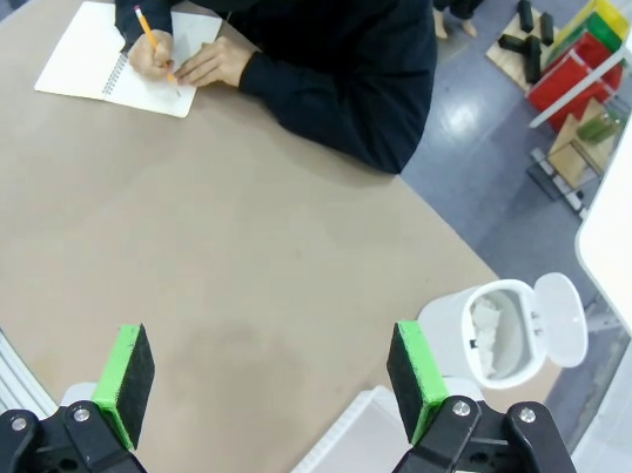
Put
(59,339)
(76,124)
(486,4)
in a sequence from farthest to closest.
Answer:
(486,4) > (76,124) > (59,339)

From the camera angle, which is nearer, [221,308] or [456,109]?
[221,308]

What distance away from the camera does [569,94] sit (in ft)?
5.299

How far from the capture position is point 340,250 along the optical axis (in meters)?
0.610

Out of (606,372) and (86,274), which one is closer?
(86,274)

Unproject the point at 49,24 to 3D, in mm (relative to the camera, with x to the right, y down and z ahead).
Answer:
(-489, -392, 609)

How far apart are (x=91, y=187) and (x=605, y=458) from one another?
1950 mm

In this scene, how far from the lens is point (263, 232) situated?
1.946ft

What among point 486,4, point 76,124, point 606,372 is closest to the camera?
point 76,124

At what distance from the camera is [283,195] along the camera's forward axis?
61.4cm

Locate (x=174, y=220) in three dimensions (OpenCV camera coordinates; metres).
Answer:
(-0.197, -0.023, 0.572)

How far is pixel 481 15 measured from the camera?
210.0 centimetres

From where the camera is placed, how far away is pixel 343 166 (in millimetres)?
645

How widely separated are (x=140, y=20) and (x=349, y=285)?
1.641ft

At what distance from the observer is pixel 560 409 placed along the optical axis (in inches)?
62.53

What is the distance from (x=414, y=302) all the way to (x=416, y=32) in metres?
0.389

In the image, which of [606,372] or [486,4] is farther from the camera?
[486,4]

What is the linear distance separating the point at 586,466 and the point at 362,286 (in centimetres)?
157.4

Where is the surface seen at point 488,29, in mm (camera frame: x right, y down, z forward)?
(973, -1159, 2077)

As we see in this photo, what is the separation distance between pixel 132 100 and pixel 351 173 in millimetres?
363

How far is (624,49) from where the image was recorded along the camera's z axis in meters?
1.267

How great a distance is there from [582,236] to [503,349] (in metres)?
0.356

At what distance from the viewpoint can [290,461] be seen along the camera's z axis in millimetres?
518
